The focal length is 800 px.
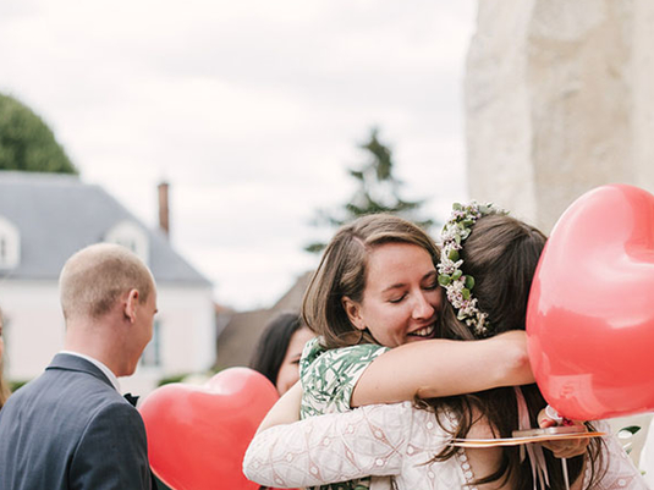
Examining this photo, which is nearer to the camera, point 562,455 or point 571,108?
point 562,455

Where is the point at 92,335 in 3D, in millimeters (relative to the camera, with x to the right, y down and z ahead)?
(-700, 270, 2373)

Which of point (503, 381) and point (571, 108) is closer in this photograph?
point (503, 381)

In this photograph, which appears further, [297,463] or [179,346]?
[179,346]

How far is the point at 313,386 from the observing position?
1822 millimetres

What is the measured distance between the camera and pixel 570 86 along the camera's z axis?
154 inches

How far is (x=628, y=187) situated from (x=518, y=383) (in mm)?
438

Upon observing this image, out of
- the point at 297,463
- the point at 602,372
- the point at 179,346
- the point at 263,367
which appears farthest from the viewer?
the point at 179,346

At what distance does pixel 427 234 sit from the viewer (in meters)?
2.00

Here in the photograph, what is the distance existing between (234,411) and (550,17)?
250 cm

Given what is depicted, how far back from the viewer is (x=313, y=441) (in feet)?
5.65

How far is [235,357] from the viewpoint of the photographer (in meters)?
27.5

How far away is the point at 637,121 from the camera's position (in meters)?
3.96

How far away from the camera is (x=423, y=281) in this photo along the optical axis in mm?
1878

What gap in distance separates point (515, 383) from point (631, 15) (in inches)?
118

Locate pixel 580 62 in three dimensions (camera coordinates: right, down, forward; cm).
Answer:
(123, -89, 393)

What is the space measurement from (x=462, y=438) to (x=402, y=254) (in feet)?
1.50

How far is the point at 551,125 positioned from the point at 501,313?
2.38 metres

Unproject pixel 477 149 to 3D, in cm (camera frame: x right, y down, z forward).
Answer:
(81, -51, 434)

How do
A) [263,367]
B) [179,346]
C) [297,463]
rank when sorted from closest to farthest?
1. [297,463]
2. [263,367]
3. [179,346]

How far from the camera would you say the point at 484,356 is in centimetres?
159

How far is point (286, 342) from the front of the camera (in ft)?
11.1

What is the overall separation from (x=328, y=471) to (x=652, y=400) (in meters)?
0.67
